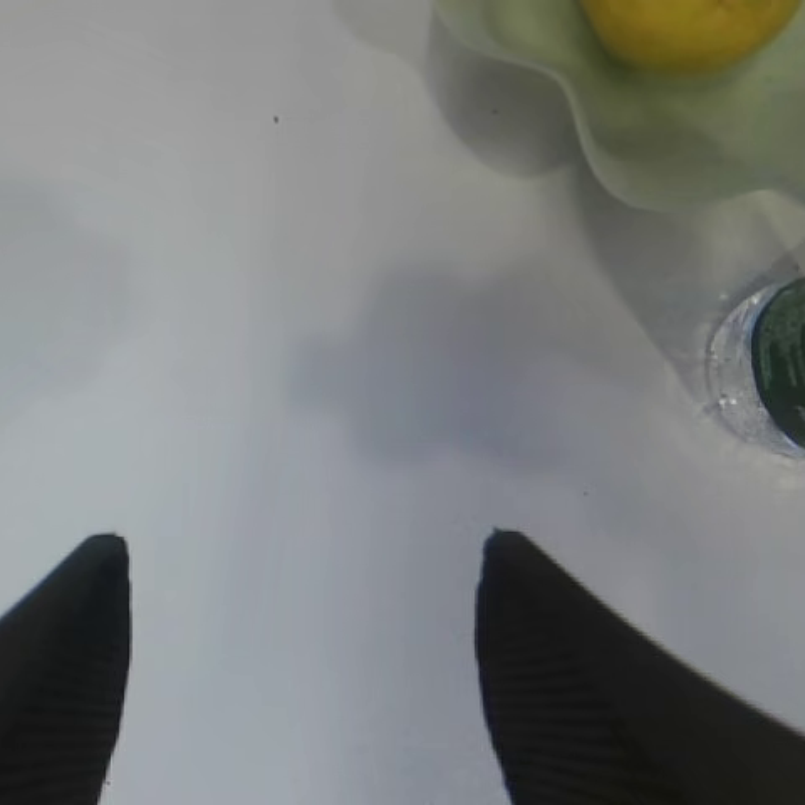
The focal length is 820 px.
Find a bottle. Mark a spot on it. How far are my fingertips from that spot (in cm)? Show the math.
Where the fingertips would meet: at (303, 592), depth ~ 12.0 cm
Bottle: at (767, 351), depth ~ 23.9 cm
Ahead = object depth - fingertip depth = 23.9 - 12.0 = 11.9 cm
Right of the fingertips ~ 13.5 cm
Down from the fingertips ~ -3.9 cm
Total distance = sqrt(ahead**2 + right**2 + down**2) = sqrt(11.9**2 + 13.5**2 + (-3.9)**2) = 18.4 cm
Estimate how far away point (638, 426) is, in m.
0.267
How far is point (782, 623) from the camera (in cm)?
26.4
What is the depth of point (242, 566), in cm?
25.1
